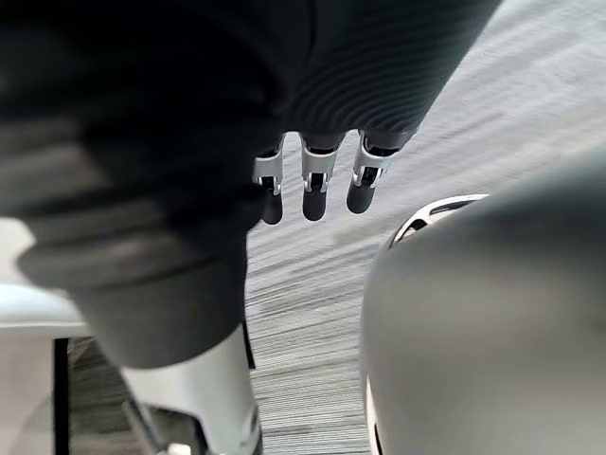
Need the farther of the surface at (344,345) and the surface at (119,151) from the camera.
surface at (344,345)

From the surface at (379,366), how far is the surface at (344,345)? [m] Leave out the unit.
0.478

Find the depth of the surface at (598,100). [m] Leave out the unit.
0.449

